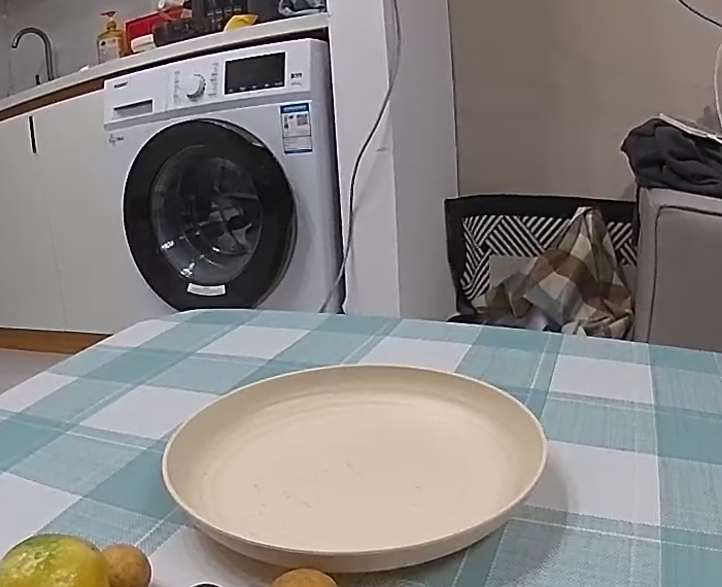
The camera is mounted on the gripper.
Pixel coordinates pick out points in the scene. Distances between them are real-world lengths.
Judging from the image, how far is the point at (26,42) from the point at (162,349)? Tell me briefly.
2.40 m
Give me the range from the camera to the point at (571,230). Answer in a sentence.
The camera is 1.62 m from the point at (571,230).
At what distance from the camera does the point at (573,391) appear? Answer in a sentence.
It's roughly 0.43 m from the lens.
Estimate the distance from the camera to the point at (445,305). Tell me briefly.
Estimated at 1.73 m.
